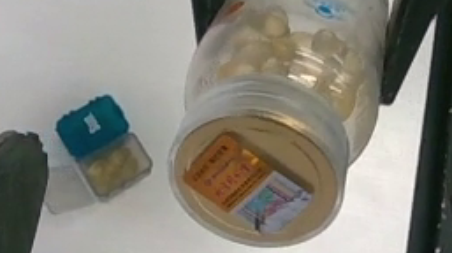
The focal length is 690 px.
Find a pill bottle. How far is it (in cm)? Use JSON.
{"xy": [284, 71], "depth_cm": 15.5}
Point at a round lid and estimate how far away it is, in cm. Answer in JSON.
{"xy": [255, 183], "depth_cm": 14.9}
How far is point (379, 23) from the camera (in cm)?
19.8
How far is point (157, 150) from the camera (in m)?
0.445
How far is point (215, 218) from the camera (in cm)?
15.6
